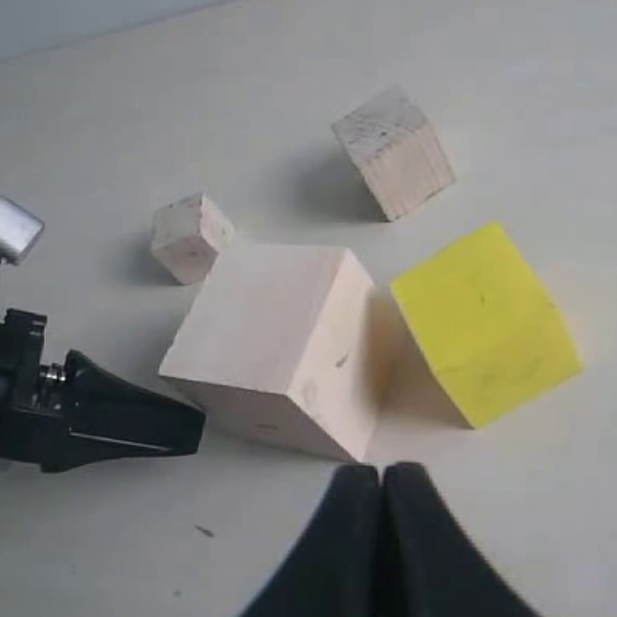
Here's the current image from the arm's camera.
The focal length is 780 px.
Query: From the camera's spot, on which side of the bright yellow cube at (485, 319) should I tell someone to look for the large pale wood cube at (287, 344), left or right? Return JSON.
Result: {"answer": "left"}
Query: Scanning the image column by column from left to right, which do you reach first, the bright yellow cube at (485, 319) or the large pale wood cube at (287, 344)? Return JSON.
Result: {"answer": "the large pale wood cube"}
